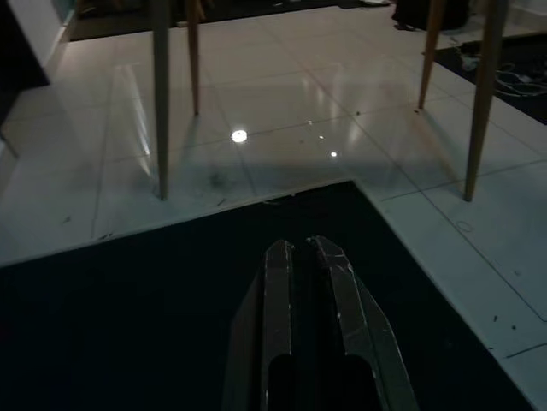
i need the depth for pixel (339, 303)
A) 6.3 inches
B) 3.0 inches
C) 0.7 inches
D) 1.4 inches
B) 3.0 inches
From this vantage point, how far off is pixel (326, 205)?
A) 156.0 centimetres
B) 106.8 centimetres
B) 106.8 centimetres
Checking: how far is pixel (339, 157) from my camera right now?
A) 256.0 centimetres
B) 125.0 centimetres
B) 125.0 centimetres
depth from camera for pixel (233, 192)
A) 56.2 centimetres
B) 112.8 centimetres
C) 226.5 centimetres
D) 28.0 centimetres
B) 112.8 centimetres
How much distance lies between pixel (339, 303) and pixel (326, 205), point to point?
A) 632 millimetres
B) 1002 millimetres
B) 1002 millimetres
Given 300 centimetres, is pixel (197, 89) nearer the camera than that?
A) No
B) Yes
B) Yes
